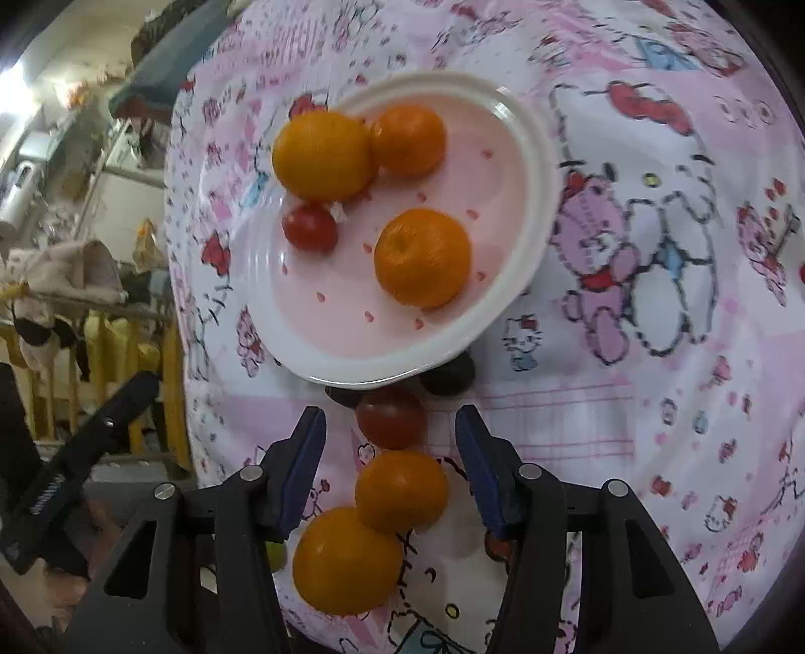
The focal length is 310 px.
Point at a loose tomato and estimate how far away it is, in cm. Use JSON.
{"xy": [391, 418], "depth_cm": 13.4}
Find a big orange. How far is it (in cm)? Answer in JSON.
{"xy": [347, 561], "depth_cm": 11.4}
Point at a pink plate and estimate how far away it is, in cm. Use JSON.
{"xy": [342, 322], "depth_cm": 17.5}
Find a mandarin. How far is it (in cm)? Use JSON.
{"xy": [401, 491], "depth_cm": 11.9}
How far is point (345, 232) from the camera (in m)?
0.189
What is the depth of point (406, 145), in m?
0.139
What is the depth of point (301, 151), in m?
0.148
